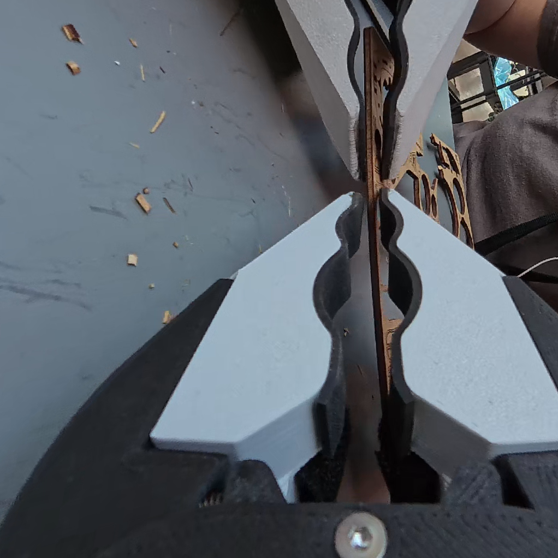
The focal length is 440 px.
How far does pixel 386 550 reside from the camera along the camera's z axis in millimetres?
52

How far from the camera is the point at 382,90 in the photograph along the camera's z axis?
154 mm

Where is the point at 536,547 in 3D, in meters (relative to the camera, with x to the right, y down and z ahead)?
(0.030, 0.030, 0.047)

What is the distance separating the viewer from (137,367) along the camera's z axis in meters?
0.085

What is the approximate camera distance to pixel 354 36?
126 mm

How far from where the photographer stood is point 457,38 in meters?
0.124

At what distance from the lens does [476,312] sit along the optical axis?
0.263ft

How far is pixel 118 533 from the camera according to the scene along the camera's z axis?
2.53 inches

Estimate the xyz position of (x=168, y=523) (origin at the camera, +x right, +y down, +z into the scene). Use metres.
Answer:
(-0.011, 0.028, 0.059)

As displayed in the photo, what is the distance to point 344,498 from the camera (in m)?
0.150

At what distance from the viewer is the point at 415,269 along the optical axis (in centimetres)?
9.3
